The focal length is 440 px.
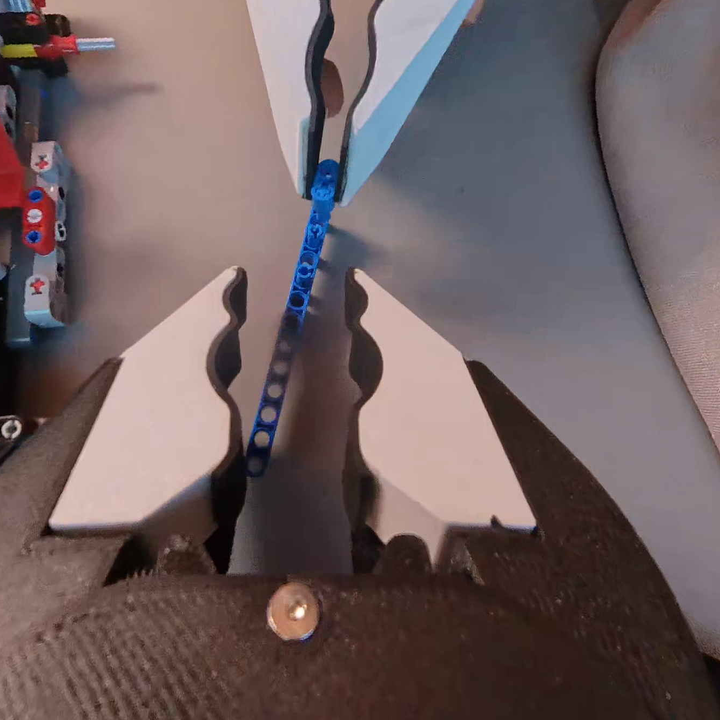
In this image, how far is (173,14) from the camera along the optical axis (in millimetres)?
179

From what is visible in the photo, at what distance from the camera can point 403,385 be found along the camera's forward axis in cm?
9.1

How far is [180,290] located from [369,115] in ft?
0.305

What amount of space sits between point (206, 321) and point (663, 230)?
0.185 metres

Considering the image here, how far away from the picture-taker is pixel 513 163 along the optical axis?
0.657ft

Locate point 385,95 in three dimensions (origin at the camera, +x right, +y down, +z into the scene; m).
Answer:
(0.006, -0.072, 0.114)

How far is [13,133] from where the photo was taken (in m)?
0.140

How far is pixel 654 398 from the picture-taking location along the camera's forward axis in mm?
189

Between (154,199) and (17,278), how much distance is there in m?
0.059

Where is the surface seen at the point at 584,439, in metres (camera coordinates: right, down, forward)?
(0.080, 0.028, 0.180)

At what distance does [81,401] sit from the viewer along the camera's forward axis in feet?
0.253

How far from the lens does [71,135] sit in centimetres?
15.8

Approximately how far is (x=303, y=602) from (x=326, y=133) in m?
0.182

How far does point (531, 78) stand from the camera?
0.213m

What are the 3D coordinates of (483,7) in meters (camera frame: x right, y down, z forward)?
(0.061, -0.182, 0.217)

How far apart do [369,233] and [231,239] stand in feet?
0.187

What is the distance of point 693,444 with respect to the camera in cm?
18.8

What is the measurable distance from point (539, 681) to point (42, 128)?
0.225 metres
